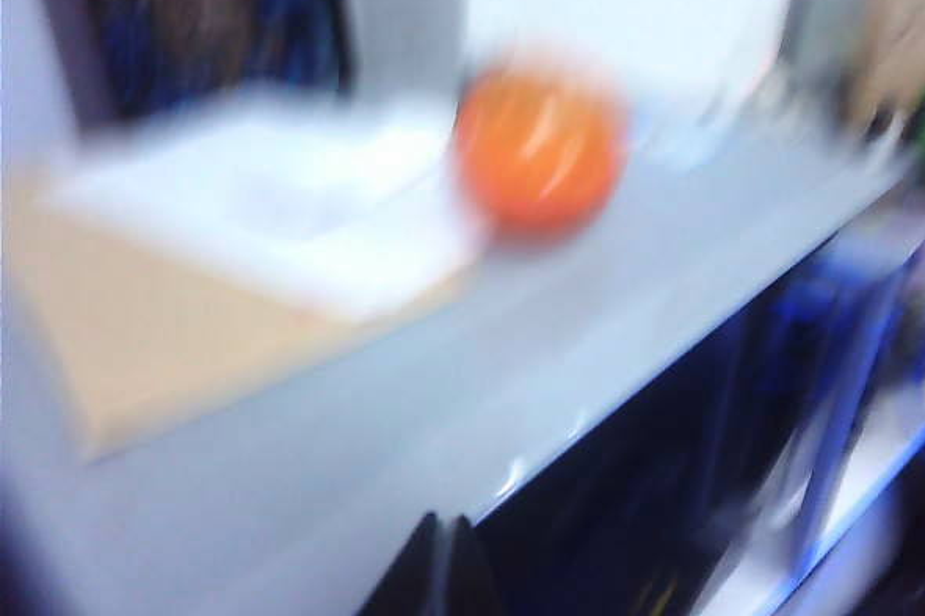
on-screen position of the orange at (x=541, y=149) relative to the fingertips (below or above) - Above
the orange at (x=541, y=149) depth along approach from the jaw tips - 19.2 centimeters
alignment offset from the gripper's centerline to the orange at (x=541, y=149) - Right: 1.8 centimeters, down: 2.2 centimeters
